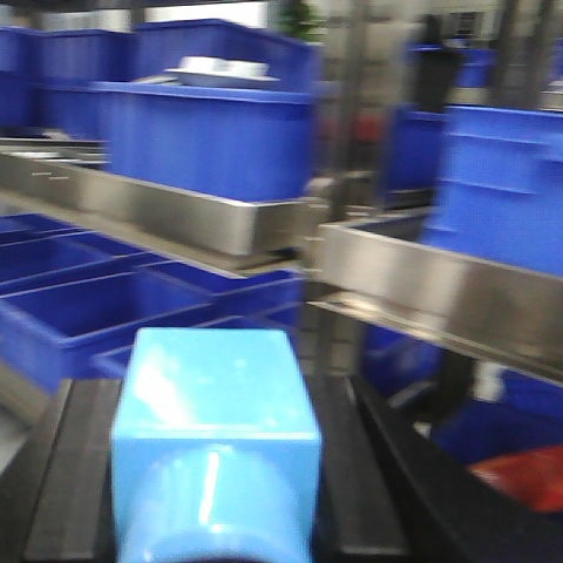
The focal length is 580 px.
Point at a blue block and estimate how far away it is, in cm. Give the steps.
Position in the image: (216, 440)
Endpoints: (113, 445), (320, 445)
Apparent size = 320 - 113 = 207 px
Actual size ≈ 3.1 cm
Depth = focal length × actual size / apparent size = 580 × 3.1 / 207 = 8.7 cm
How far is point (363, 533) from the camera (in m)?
0.080
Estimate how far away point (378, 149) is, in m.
0.798
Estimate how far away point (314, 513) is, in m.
0.089
